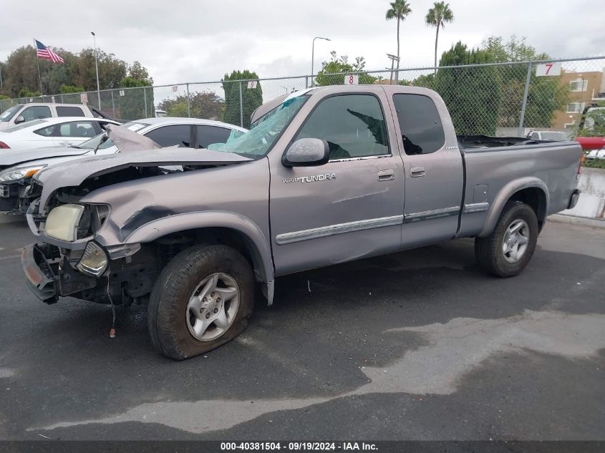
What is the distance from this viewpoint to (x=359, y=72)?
1057cm

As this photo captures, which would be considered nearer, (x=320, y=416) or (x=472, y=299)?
(x=320, y=416)

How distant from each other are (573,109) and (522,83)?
1.29m

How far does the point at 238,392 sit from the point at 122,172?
1.75 m

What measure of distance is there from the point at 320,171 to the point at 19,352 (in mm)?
2676

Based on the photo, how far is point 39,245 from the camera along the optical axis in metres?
3.61

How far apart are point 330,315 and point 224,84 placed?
1170 cm

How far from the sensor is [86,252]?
2.99 m

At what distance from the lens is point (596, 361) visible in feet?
11.3

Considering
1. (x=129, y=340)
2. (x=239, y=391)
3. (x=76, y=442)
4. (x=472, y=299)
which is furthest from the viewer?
(x=472, y=299)

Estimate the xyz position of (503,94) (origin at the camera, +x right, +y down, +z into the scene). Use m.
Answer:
(4.42, -2.91, 10.20)

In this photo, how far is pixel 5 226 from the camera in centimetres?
746

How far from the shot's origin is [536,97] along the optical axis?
9.95m

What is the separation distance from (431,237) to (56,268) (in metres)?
3.25

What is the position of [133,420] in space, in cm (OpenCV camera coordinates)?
(-99, 114, 272)

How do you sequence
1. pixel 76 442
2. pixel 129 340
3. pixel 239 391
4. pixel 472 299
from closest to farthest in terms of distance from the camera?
pixel 76 442, pixel 239 391, pixel 129 340, pixel 472 299

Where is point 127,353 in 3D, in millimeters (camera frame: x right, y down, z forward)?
(-1311, 956, 3480)

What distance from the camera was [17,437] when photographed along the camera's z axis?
255cm

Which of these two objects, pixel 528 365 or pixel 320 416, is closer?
pixel 320 416

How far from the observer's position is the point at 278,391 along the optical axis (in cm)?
301

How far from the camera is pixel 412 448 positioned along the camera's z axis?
250 cm

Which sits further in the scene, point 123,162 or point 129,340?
point 129,340

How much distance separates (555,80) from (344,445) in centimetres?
976
